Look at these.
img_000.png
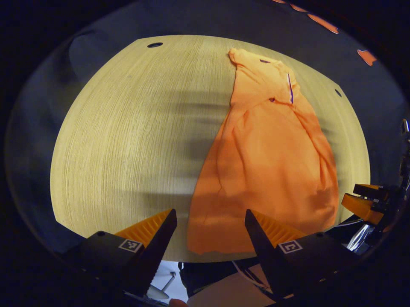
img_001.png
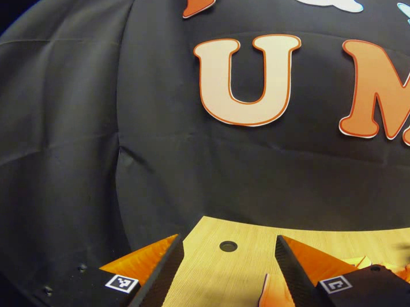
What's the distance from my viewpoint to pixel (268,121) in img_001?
489 mm

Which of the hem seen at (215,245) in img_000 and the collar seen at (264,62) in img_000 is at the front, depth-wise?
the hem

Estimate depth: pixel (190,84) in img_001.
587 mm

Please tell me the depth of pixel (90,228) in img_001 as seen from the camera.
502 mm

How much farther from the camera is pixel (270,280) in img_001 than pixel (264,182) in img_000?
140 mm

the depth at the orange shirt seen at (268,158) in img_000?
213 mm

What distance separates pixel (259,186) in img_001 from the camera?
581 mm

